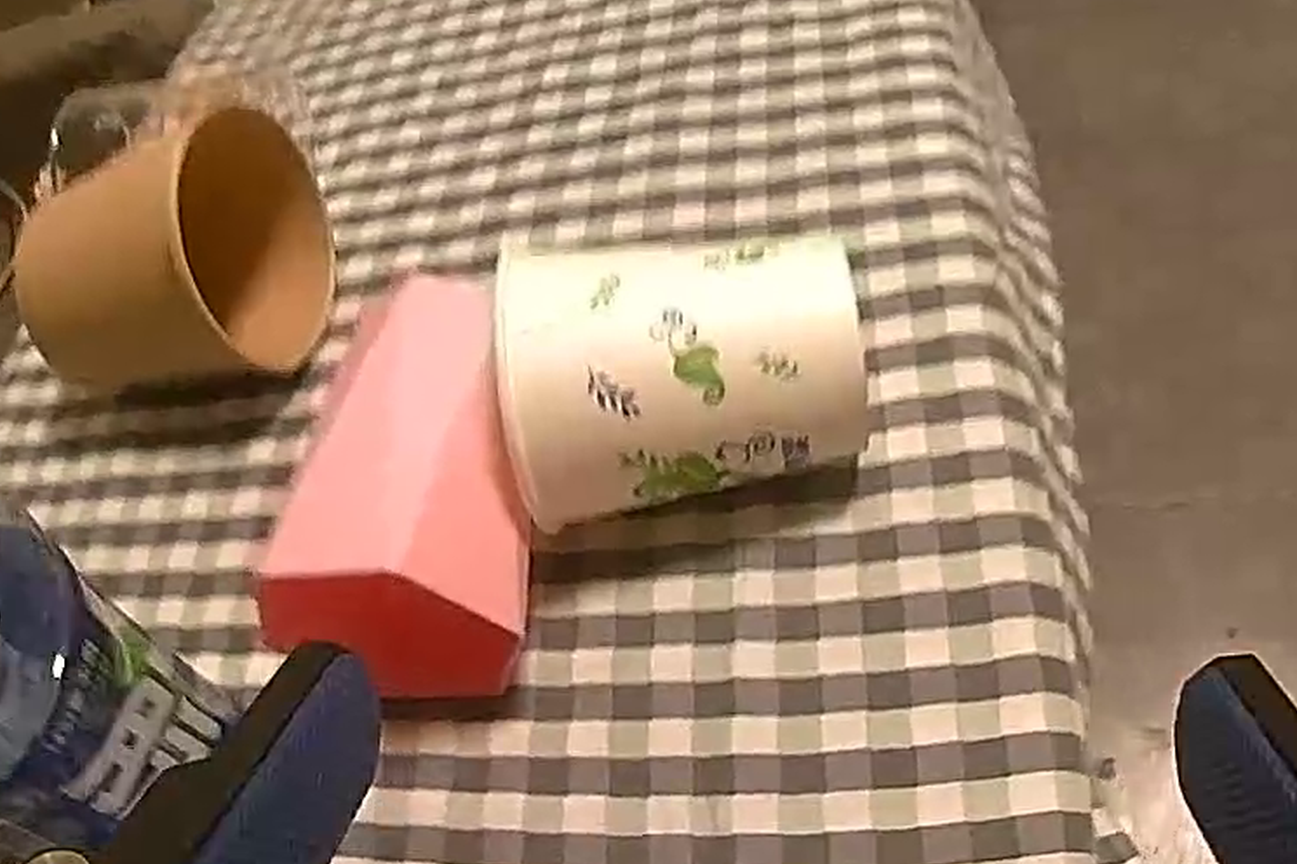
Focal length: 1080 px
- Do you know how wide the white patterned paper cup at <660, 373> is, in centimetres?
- About 5.8 centimetres.
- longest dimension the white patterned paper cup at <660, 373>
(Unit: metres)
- About 0.081 metres.
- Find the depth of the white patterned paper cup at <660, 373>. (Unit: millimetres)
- About 233 millimetres.
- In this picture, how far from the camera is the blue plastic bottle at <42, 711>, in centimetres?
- About 16.9 centimetres.
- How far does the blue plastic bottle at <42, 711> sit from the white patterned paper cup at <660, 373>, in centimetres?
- About 15.3 centimetres.
